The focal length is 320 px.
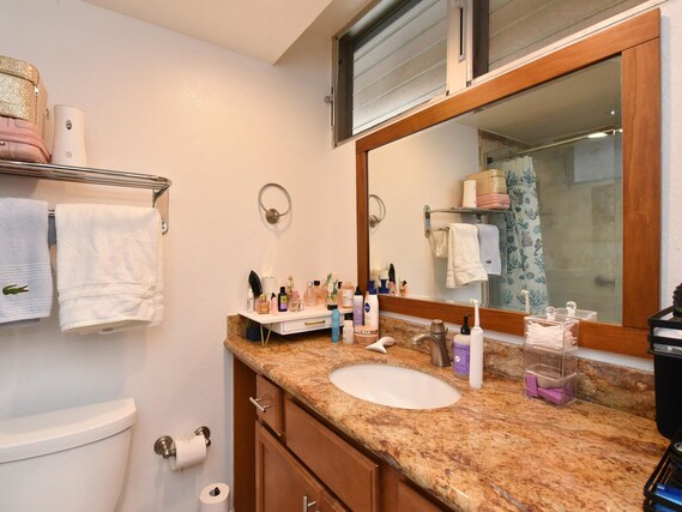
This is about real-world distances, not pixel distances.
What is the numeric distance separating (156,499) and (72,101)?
1578mm

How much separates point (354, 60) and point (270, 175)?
788 mm

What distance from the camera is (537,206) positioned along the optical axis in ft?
3.22

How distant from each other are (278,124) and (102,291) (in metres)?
1.07

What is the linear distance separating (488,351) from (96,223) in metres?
1.35

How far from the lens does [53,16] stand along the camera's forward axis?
110 centimetres

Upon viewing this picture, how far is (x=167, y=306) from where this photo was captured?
51.6 inches

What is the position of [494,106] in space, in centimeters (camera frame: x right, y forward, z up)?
(48, 106, 48)

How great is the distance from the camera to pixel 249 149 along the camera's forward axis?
1.50 metres

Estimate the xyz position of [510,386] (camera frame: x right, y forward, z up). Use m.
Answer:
(0.48, 0.94, -0.37)

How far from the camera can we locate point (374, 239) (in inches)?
59.9

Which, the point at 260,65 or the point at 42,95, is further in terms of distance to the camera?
the point at 260,65

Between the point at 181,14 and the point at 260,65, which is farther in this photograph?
the point at 260,65

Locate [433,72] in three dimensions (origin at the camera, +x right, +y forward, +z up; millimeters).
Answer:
(352, 1273, 710)

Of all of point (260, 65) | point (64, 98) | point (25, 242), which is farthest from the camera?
point (260, 65)

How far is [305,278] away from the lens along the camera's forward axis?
166 centimetres

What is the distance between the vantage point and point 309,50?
1682mm

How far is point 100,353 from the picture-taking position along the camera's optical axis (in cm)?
117

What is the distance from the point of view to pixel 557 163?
3.07ft

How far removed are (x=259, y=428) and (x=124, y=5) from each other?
1.65 metres

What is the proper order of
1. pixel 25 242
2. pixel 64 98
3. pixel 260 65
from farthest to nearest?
pixel 260 65, pixel 64 98, pixel 25 242

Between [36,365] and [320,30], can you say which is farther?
[320,30]

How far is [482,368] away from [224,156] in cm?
131
